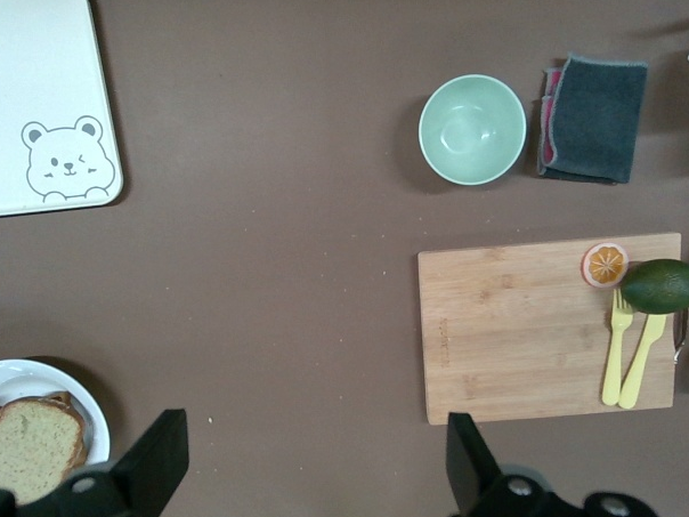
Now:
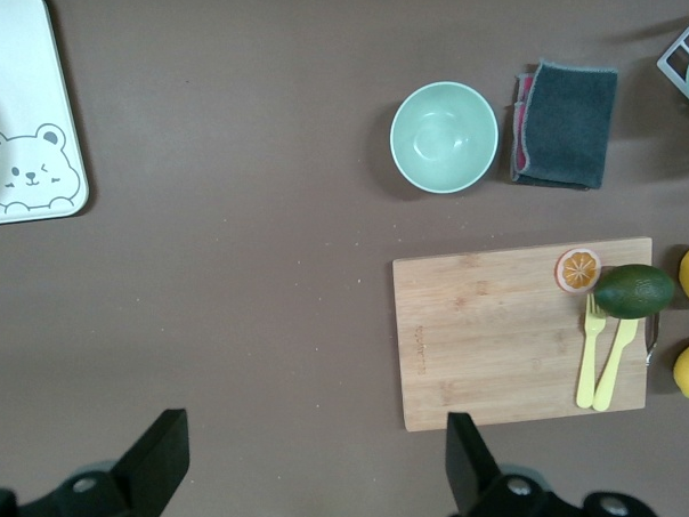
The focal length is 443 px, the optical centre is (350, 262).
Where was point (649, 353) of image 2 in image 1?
[677, 350]
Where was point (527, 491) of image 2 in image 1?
on the gripper
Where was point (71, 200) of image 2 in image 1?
[106, 190]
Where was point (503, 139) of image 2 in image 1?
[531, 133]
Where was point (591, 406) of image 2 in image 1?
[617, 404]
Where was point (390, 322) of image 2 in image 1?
[414, 314]
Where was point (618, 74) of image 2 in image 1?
[648, 68]
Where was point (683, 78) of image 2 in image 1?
out of view
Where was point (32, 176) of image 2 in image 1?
[70, 166]
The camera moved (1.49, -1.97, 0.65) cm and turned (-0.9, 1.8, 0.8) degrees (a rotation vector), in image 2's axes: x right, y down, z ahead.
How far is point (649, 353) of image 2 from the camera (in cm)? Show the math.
Match in image 1: (677, 350)
Lens distortion: small
Corrected for the turn = (677, 350) rotated by (0.9, -1.8, -0.8) degrees = (656, 337)
Shift in y = 337 - 353 = -16 px
Pixels from centre = 337 - 262 = 75 px
Depth = (focal length * move down - pixels from centre * move ahead) / shift = (443 * (-1.97) - 75 * 0.65) / (-16) = (-872.71 - 48.75) / (-16) = -921.46 / (-16) = 57.6 cm
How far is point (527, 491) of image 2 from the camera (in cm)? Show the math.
Match in image 1: it moves with the camera, so can't triangulate
Depth by eye ~ 10.2 cm
